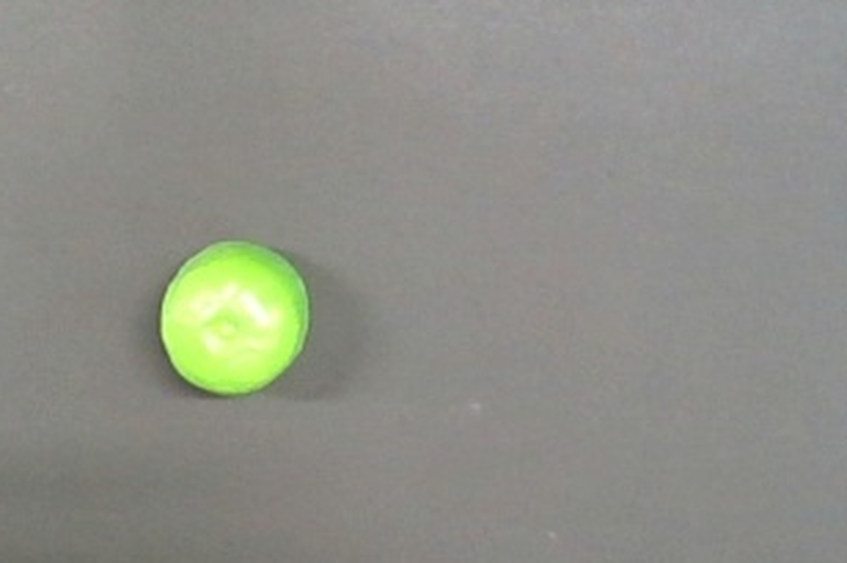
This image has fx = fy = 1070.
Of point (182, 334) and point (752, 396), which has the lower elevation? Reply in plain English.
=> Point (752, 396) is lower.
